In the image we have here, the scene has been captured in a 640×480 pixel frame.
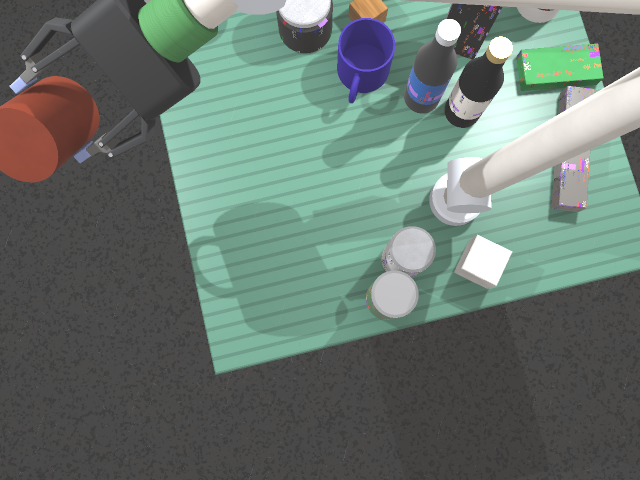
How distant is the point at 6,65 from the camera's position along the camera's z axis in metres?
1.775

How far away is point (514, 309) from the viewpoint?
166.8cm

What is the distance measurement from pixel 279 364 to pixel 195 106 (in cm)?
80.9

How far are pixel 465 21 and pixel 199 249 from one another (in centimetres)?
53.9

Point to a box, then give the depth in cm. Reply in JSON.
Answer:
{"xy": [559, 67], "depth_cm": 103.4}

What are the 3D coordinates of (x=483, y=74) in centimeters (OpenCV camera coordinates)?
(22.4, -22.7, 87.8)

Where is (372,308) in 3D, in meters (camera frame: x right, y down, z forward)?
(0.077, 0.100, 0.936)

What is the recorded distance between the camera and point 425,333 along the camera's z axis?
165.9cm

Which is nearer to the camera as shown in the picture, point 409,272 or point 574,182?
point 409,272

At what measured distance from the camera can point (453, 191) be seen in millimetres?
911

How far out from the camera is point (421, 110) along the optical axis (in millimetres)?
1040

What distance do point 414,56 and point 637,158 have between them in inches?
37.99

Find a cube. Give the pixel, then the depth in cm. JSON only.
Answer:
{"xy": [483, 262], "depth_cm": 95.7}

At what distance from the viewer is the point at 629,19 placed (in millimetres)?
1788

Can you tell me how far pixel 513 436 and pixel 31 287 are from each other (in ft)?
4.279

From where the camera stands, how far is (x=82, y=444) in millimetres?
1621

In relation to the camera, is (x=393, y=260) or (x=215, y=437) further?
(x=215, y=437)

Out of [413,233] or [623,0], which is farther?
[413,233]

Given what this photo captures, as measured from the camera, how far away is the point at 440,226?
1025mm
